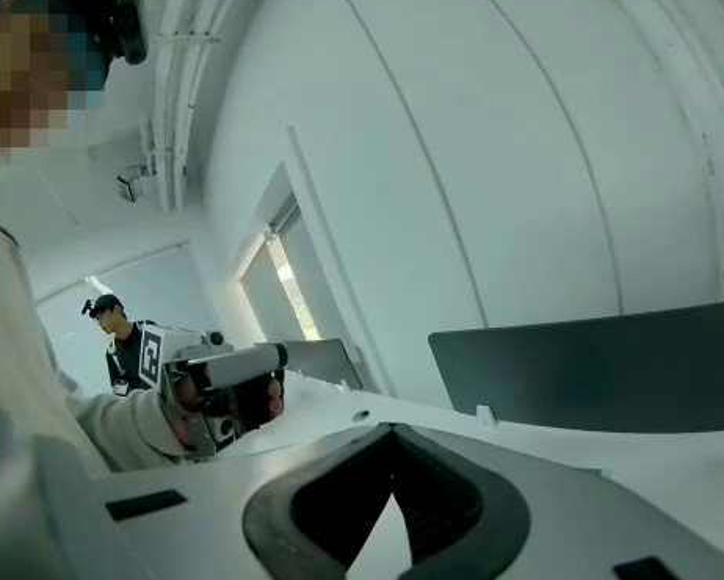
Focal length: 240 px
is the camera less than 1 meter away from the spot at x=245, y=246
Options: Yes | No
No
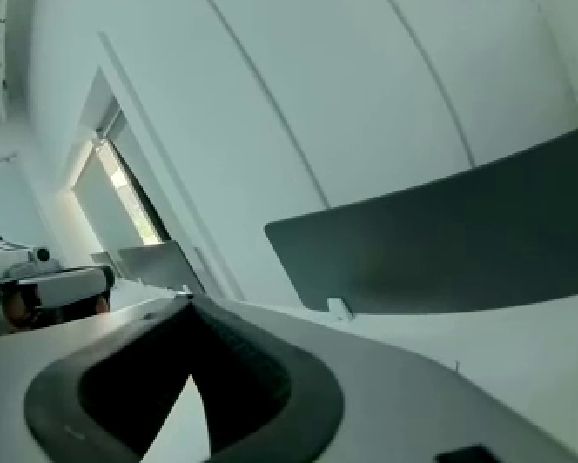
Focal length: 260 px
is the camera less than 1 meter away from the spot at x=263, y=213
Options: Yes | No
Yes
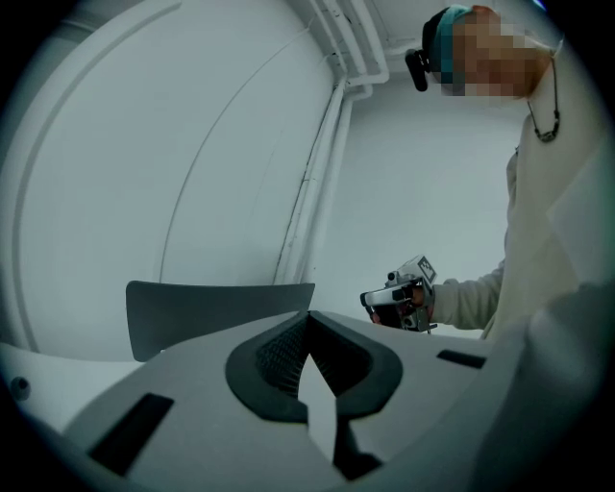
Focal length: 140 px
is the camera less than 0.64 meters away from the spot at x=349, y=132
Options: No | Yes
No
